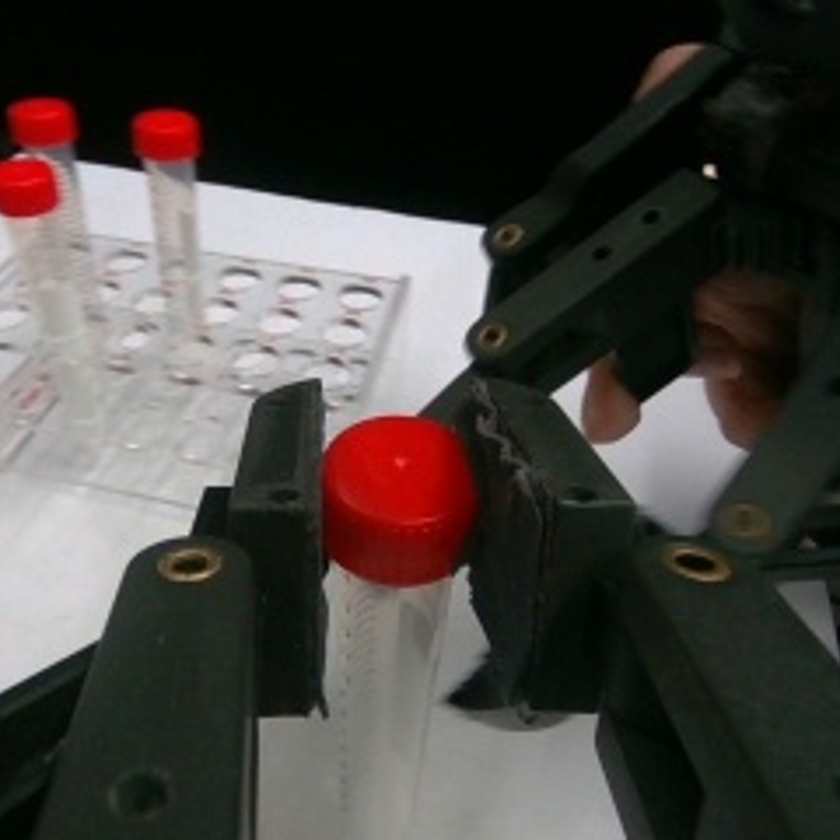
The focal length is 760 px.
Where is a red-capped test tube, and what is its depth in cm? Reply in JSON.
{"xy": [162, 131], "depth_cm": 26.0}
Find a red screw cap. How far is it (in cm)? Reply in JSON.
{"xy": [393, 470], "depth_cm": 8.4}
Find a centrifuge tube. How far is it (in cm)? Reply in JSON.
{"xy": [19, 180], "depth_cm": 22.8}
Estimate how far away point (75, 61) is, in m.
1.188
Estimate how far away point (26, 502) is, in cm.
30.0
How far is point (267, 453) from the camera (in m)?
0.082
